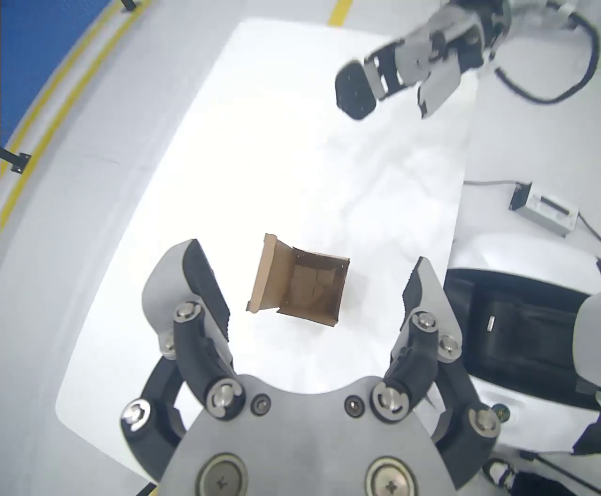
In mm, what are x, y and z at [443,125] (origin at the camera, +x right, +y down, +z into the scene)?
(270, -243, 430)

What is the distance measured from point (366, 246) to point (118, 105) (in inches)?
71.84

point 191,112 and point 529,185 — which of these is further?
point 529,185

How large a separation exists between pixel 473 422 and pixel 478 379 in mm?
705

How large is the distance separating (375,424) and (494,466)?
3.625ft

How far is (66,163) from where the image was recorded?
4.124ft

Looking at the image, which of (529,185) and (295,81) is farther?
(529,185)

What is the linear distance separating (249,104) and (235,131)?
71mm

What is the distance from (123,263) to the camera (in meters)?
0.418

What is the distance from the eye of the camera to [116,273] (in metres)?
0.414

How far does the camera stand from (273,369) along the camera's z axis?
1.180 feet

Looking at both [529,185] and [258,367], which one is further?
[529,185]

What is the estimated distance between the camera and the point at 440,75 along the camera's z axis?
0.184 metres

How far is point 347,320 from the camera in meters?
0.371

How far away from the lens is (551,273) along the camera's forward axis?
58.6 cm

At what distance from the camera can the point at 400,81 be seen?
0.789 ft

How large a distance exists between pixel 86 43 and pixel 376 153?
2.425 meters

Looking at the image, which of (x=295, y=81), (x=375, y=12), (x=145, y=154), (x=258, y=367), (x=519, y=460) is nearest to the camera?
(x=258, y=367)

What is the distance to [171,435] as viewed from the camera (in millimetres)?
63

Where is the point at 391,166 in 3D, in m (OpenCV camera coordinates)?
(0.159, -0.153, 0.422)

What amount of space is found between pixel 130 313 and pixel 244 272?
22.2 centimetres

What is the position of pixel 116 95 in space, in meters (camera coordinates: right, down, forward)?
(-1.223, -0.979, 1.346)

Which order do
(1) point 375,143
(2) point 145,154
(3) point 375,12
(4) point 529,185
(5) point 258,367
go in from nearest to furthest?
(5) point 258,367 < (1) point 375,143 < (4) point 529,185 < (2) point 145,154 < (3) point 375,12
